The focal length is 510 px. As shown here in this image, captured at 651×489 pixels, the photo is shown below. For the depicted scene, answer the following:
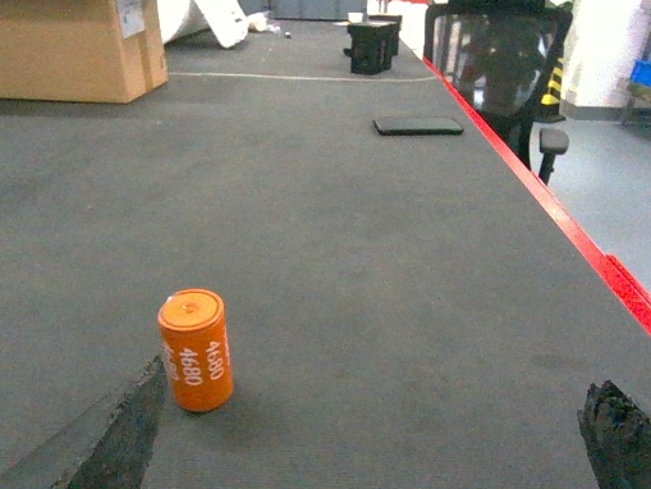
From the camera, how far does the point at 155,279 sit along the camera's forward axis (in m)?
0.53

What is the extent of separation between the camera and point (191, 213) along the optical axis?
67.4 centimetres

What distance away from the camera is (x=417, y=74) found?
5.011ft

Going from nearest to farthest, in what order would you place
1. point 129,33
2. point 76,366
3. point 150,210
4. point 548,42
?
point 76,366
point 150,210
point 129,33
point 548,42

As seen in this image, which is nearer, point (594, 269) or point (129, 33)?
point (594, 269)

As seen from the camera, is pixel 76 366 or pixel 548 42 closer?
pixel 76 366

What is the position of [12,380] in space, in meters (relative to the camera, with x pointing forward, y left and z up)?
(0.391, 0.246, -0.107)

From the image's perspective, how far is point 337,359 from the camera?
0.43 meters

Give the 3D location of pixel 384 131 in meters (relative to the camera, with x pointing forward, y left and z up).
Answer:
(0.996, -0.112, 0.216)

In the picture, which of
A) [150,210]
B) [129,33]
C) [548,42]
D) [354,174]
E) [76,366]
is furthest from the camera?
[548,42]

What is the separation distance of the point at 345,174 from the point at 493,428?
51.5 centimetres

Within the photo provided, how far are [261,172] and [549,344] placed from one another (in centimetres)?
51.0

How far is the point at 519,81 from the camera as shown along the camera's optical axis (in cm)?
180.6

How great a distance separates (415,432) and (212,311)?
0.17 metres

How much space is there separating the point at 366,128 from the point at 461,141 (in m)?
0.19

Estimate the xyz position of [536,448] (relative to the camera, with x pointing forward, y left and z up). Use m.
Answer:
(0.353, -0.146, -0.142)

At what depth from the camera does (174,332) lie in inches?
13.00

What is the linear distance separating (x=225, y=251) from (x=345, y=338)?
20.2 centimetres

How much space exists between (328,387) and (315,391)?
11 mm

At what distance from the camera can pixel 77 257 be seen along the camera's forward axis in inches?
22.08

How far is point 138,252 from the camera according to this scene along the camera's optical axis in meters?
0.57

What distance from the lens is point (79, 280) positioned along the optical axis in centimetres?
51.8

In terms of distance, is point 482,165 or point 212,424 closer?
point 212,424
